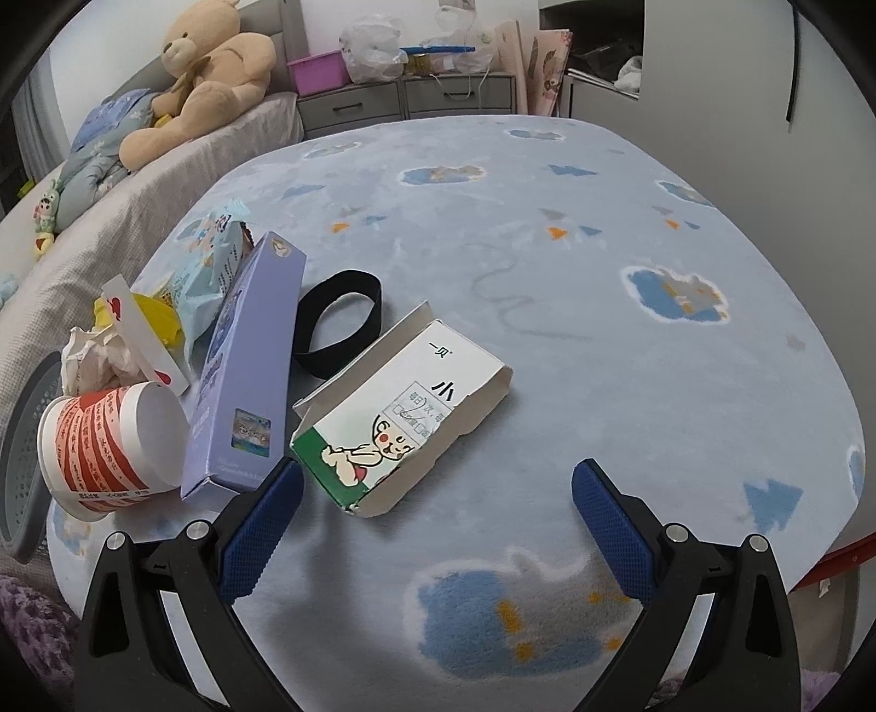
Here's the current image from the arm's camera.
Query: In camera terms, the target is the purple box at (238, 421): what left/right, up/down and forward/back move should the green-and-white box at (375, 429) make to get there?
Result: 49 millimeters to the left / 3 millimeters up / 12 millimeters back
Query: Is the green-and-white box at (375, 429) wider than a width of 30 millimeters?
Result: yes
